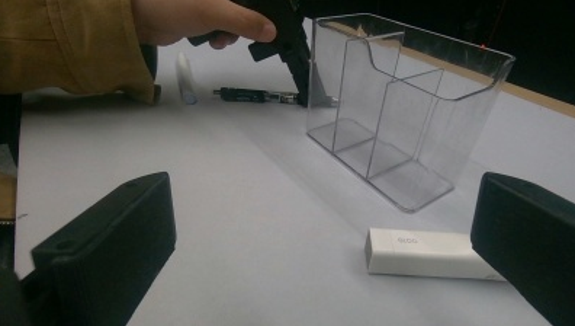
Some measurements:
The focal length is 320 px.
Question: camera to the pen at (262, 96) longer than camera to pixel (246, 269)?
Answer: Yes

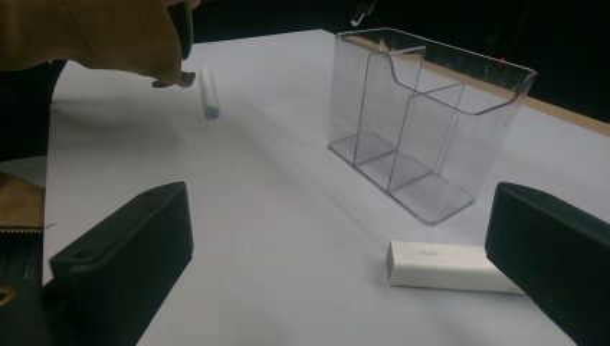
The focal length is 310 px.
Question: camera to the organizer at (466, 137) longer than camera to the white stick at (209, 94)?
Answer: No

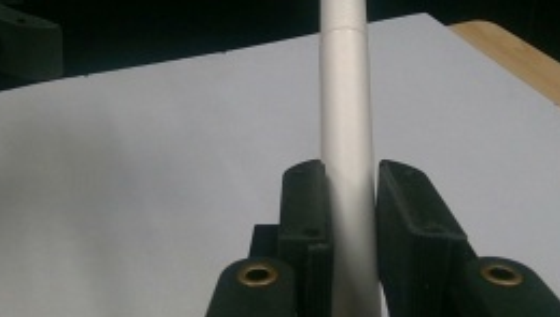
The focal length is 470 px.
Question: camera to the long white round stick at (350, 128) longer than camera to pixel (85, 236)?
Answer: No

